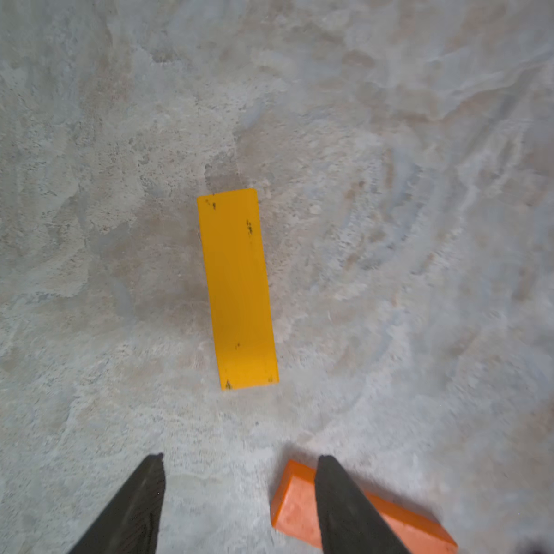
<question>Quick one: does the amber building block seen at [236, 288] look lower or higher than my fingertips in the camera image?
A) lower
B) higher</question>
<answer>B</answer>
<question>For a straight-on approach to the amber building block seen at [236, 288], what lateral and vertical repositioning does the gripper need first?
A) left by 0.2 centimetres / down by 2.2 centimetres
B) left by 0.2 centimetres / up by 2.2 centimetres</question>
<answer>B</answer>
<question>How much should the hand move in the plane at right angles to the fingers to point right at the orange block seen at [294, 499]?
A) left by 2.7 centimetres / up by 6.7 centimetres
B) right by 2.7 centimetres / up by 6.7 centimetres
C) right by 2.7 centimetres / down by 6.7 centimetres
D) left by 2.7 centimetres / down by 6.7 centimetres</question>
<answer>C</answer>
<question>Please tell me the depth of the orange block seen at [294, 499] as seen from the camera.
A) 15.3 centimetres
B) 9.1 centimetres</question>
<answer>A</answer>
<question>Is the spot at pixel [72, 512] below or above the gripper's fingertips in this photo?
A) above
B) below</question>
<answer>B</answer>
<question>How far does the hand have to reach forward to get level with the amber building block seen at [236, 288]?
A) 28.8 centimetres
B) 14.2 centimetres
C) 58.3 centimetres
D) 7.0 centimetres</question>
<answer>D</answer>
